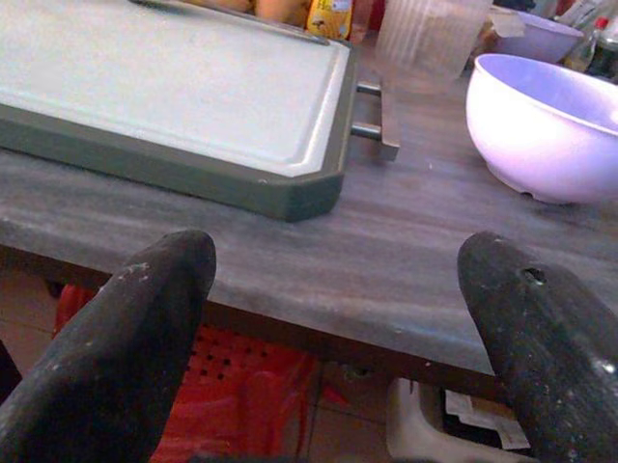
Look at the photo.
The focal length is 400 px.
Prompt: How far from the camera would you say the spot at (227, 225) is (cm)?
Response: Approx. 16.5 centimetres

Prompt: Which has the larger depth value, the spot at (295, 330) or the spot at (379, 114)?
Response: The spot at (379, 114)

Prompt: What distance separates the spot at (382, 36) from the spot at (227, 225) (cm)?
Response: Approx. 31.9 centimetres

